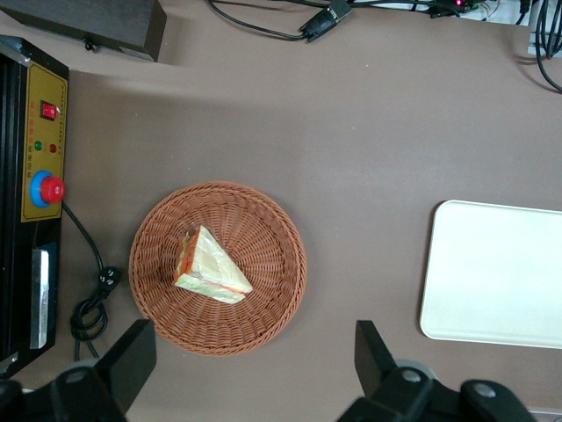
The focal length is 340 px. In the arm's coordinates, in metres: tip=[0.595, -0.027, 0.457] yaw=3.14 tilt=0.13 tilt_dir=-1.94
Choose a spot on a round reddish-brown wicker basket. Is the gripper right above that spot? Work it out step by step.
Round reddish-brown wicker basket: pixel (258, 235)
Spot straight below the gripper: (263, 234)
Gap right in the image ≈ -0.009 m
Gap up in the image ≈ 0.000 m
Image right, in the arm's axes = (cos(yaw), sin(yaw)) = (cos(3.14), sin(3.14)) = (-1.000, 0.002)
Image up, in the arm's axes = (-sin(yaw), cos(yaw)) = (-0.002, -1.000)
Move = gap right × image right + gap up × image up = -0.009 × (-1.000, 0.002) + 0.000 × (-0.002, -1.000) = (0.009, 0.000) m
New position = tip + move = (0.595, -0.027) + (0.009, 0.000) = (0.604, -0.027) m
Length of the move = √(0.009² + 0.000²) = 0.009 m
Lined up (within 0.02 m)? 0.009 < 0.02, so yes
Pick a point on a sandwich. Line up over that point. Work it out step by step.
Sandwich: pixel (205, 272)
Spot straight below the gripper: (263, 234)
Gap right in the image ≈ -0.085 m
Gap up in the image ≈ -0.043 m
Image right, in the arm's axes = (cos(yaw), sin(yaw)) = (cos(3.14), sin(3.14)) = (-1.000, 0.002)
Image up, in the arm's axes = (-sin(yaw), cos(yaw)) = (-0.002, -1.000)
Move = gap right × image right + gap up × image up = -0.085 × (-1.000, 0.002) + (-0.043) × (-0.002, -1.000) = (0.085, 0.043) m
New position = tip + move = (0.595, -0.027) + (0.085, 0.043) = (0.680, 0.016) m
Length of the move = √(0.085² + 0.043²) = 0.095 m
Lined up before the move (within 0.02 m)? 0.095 ≥ 0.02, so no
